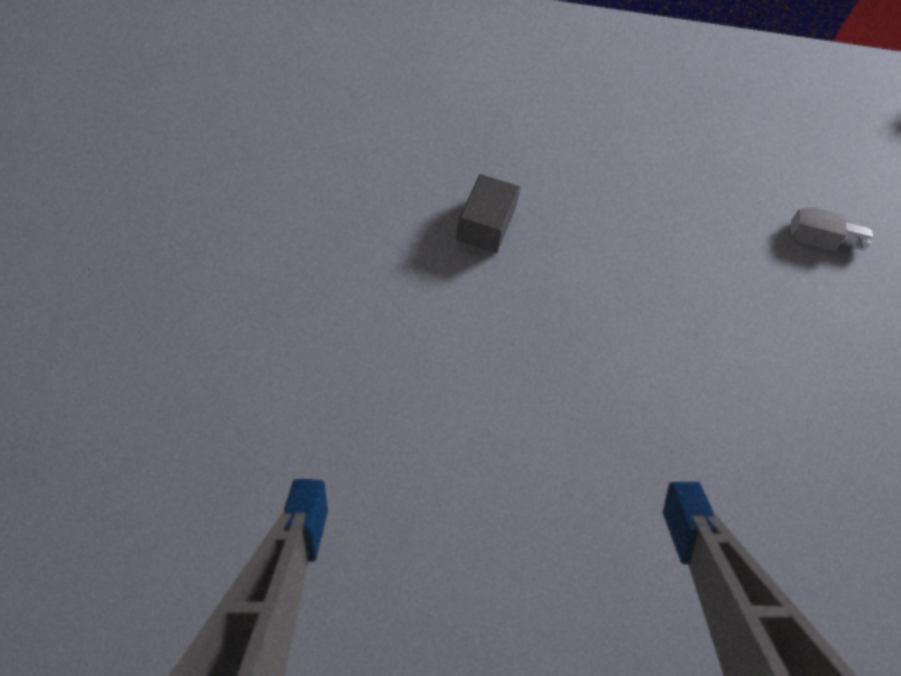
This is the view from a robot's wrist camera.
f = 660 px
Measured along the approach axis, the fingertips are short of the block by 21.0 centimeters.
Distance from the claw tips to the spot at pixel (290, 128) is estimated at 30.3 centimeters.
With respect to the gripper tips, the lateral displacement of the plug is 19.6 centimeters right.
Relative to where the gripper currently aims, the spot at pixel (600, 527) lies 5.2 centimeters right and 9.6 centimeters down.
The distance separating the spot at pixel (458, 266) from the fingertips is 20.2 centimeters.
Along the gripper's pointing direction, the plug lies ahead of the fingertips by 22.5 centimeters.
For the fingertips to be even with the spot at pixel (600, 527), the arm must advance 8.3 centimeters.
